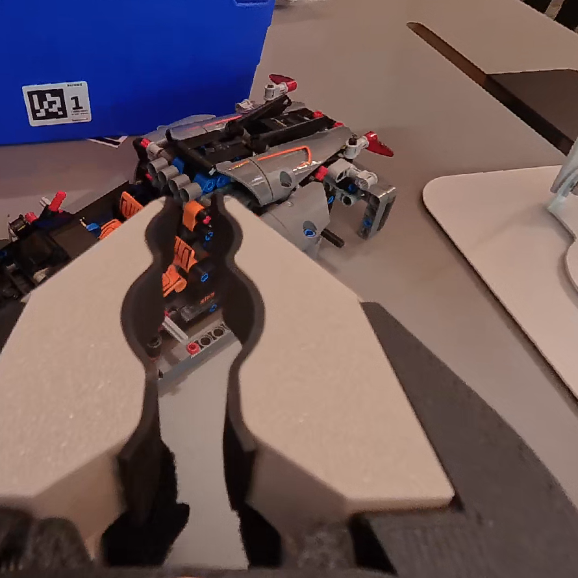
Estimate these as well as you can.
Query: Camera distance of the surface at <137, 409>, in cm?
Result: 7.3 cm from the camera.
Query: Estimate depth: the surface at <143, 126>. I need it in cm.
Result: Around 34.8 cm.
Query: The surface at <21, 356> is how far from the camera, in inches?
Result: The camera is 3.0 in from the surface at <21, 356>.
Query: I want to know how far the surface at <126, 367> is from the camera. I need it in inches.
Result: The depth is 3.1 in.
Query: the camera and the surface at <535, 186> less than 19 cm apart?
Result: no
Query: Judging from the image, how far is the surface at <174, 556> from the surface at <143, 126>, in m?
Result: They're about 0.270 m apart.
